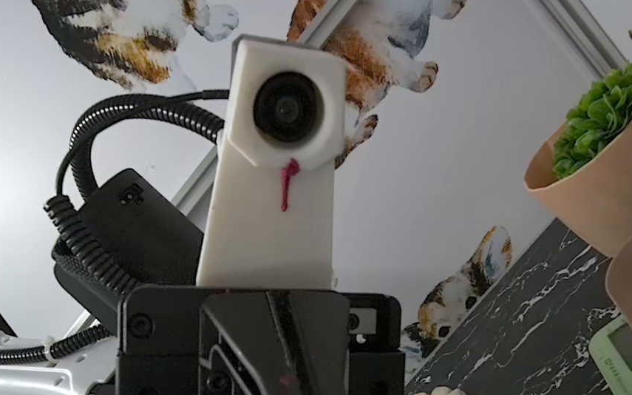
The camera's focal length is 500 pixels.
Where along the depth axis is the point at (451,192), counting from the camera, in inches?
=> 30.3 in
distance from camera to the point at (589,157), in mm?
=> 476 mm
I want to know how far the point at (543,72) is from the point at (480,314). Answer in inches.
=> 13.8 in
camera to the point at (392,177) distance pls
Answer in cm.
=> 76.4 cm
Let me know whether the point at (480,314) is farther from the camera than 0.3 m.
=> yep
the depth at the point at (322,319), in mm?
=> 142 mm
